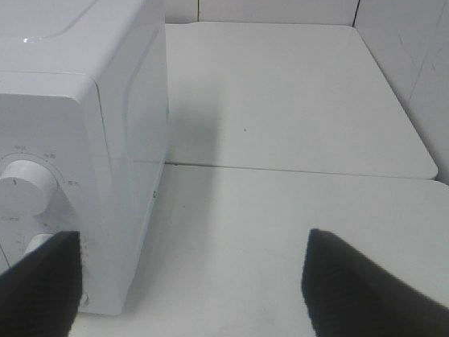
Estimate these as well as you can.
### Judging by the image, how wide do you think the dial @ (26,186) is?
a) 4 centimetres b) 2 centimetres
a) 4 centimetres

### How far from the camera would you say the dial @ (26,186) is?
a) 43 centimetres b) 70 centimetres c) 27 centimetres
c) 27 centimetres

